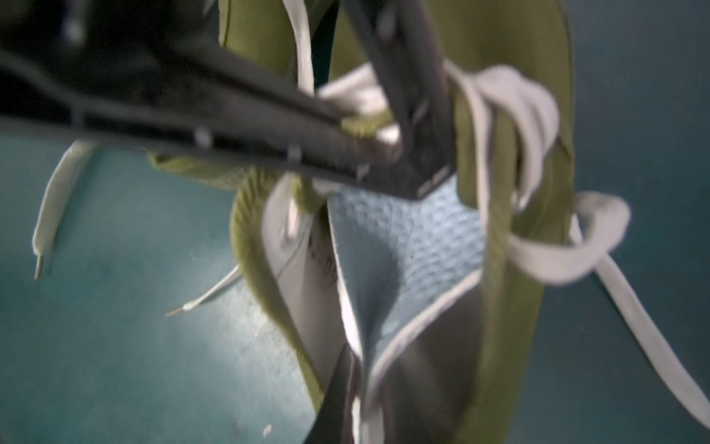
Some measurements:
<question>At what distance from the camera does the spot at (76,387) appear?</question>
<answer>about 19.5 centimetres</answer>
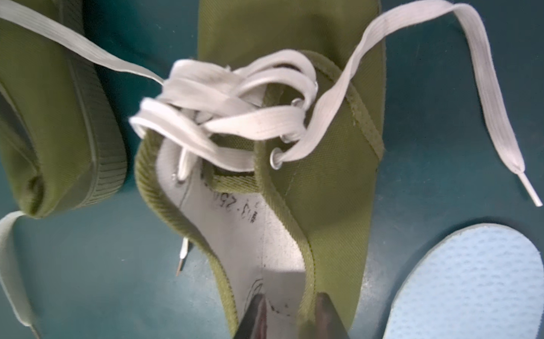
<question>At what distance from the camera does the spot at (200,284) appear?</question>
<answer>about 21.9 centimetres</answer>
